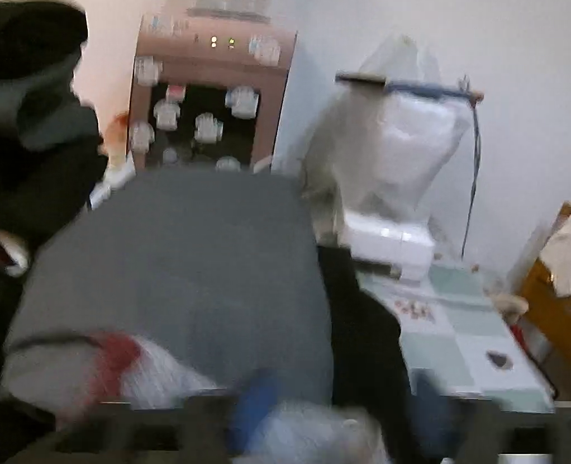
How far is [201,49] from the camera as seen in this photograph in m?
0.65

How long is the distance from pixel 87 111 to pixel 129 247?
0.25 metres

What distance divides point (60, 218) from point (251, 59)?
1.522 feet

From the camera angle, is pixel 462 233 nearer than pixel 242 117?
No

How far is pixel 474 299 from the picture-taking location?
2.048 feet

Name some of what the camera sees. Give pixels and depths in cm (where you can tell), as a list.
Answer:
- water dispenser (215, 71)
- bagged appliance (399, 149): 56.2 cm
- grey folded garment (193, 278): 21.5 cm
- grey knit sweater (315, 440)

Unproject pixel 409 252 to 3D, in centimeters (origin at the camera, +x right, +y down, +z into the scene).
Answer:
(18.9, 3.1, 62.1)

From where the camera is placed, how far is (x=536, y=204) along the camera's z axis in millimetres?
1009

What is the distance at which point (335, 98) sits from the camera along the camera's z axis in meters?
0.90

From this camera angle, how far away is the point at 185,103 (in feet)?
2.28

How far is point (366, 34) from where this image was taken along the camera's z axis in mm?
844

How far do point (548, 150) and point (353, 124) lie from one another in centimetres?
67.0

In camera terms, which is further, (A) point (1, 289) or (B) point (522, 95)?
(B) point (522, 95)

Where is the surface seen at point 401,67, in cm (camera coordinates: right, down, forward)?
(21.6, -32.5, 74.9)

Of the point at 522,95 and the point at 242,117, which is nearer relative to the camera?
the point at 242,117

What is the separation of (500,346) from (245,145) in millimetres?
528

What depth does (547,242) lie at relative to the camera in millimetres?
961

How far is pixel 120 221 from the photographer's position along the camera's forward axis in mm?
254
